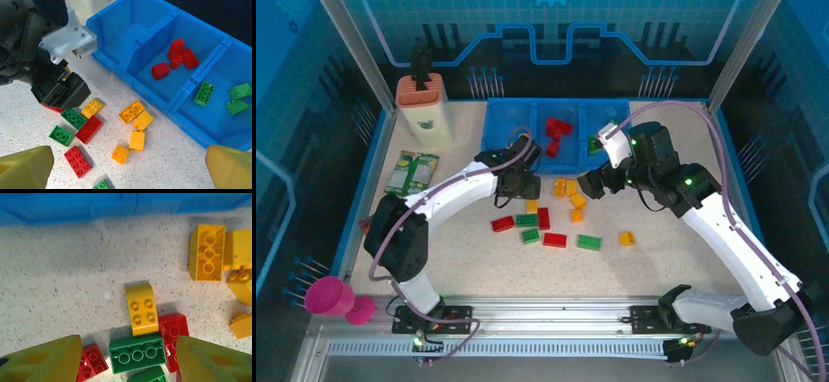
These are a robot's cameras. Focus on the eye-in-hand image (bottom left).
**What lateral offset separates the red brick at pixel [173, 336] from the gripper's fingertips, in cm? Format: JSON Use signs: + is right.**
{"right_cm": 5.3}

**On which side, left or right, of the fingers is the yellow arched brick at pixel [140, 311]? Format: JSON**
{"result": "right"}

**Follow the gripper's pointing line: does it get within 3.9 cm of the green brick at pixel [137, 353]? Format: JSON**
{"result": false}

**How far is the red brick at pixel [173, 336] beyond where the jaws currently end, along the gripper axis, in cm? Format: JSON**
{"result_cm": 6.6}

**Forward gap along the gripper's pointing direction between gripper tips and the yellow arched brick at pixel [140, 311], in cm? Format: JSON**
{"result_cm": 7.8}

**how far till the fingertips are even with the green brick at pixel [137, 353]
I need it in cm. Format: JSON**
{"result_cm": 5.9}

